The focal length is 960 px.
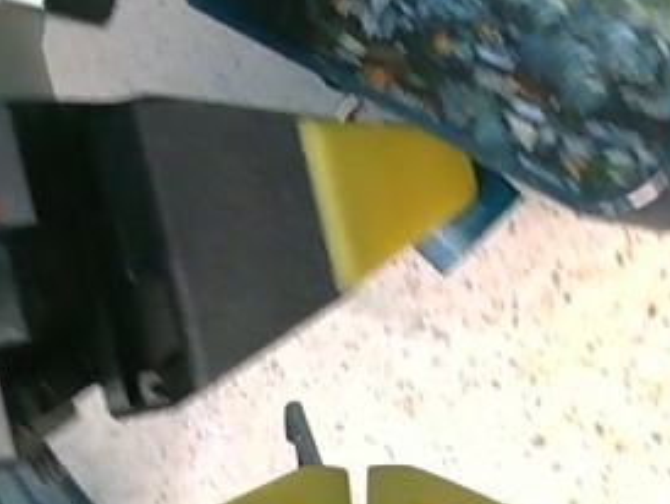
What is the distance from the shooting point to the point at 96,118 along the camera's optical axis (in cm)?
19.2

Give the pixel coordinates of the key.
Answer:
(294, 431)

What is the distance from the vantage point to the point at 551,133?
0.134m

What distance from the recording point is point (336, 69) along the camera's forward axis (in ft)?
0.598

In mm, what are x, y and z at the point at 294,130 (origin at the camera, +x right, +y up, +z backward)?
(-8, 23, -181)

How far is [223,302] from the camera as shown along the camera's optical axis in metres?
0.188

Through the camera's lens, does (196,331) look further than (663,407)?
No

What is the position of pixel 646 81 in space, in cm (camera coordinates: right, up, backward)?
(4.0, 2.2, -12.1)

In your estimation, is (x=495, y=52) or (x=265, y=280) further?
(x=265, y=280)

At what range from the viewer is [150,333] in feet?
0.646

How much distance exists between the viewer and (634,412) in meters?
0.223

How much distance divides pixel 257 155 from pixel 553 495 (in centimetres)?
12.1

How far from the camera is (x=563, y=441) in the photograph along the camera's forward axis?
0.790ft

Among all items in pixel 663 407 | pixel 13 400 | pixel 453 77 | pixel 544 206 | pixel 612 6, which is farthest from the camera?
pixel 544 206

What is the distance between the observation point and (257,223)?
0.606ft

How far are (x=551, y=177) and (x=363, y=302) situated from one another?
186mm

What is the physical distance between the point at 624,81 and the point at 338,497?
69mm
